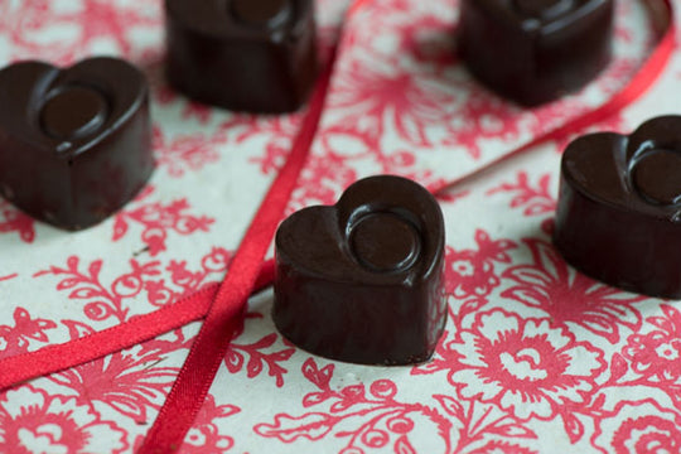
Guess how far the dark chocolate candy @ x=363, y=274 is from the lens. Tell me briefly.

Looks like 10.4 in.

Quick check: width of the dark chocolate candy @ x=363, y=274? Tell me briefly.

1.2 in wide.

